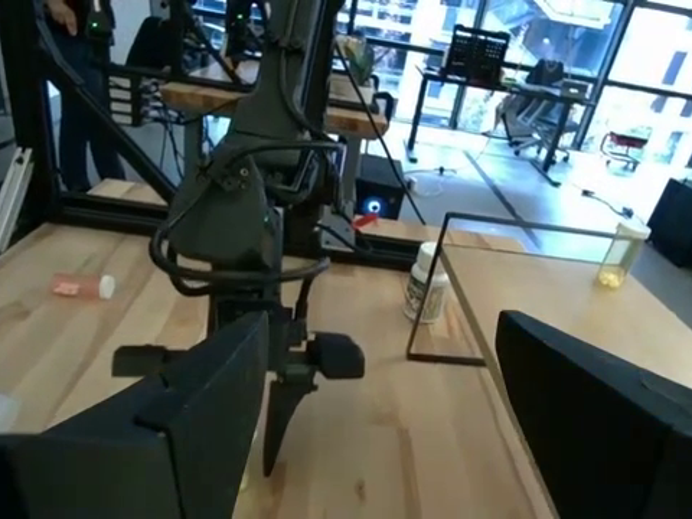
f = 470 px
Prompt: Estimate depth: the surface at (129,254).
Response: About 62.3 cm

Prompt: Estimate the distance between the camera and the surface at (222,355).
Response: About 8.0 cm

Prompt: Need to know the nearer one: the surface at (376,244) or the surface at (623,242).
Response: The surface at (623,242)

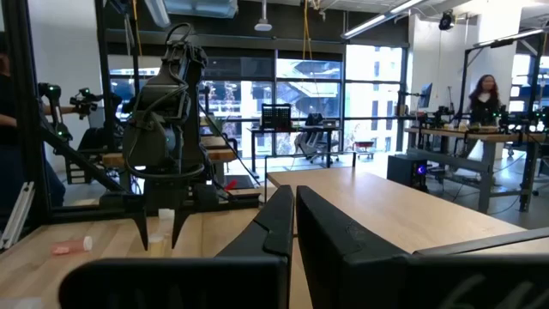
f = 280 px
Prompt: Estimate depth: the surface at (400,185).
Response: About 46.5 cm

Prompt: Estimate the distance between the camera and the surface at (521,221).
Response: About 260.0 cm

Prompt: Need to know the nearer one: the surface at (538,208) or the surface at (311,111).
Response: The surface at (538,208)

